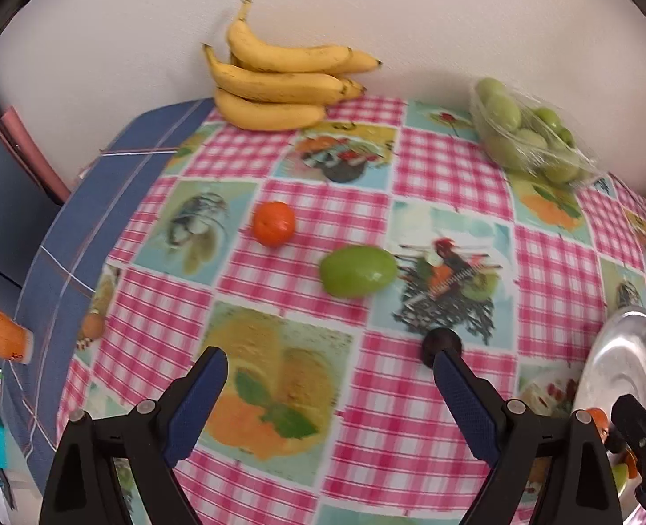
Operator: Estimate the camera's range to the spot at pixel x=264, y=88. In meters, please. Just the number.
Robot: 0.276
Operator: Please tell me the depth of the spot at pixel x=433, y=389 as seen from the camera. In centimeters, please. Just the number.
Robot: 16.2
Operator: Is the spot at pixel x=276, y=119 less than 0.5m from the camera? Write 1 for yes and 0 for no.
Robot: 1
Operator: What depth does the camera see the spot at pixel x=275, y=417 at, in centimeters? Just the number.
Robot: 16.5
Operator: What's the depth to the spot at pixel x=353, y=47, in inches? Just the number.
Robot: 11.4
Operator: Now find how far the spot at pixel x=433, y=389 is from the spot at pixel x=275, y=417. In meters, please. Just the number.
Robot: 0.111
